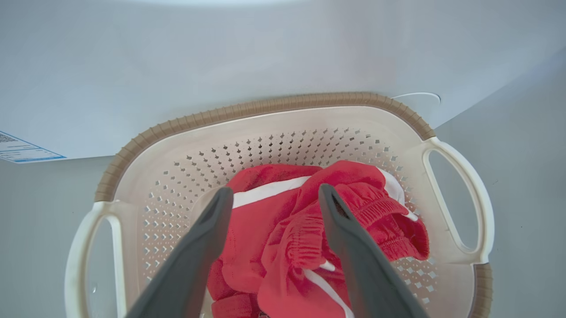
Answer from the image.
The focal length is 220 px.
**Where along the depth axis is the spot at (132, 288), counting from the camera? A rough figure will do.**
Somewhere near 0.15 m.

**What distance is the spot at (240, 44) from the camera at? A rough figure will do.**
Depth: 0.12 m.

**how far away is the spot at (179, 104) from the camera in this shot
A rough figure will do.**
Roughly 0.15 m.

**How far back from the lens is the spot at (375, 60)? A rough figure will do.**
0.14 m, roughly.

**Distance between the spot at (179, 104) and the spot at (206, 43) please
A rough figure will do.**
Straight line: 0.06 m.

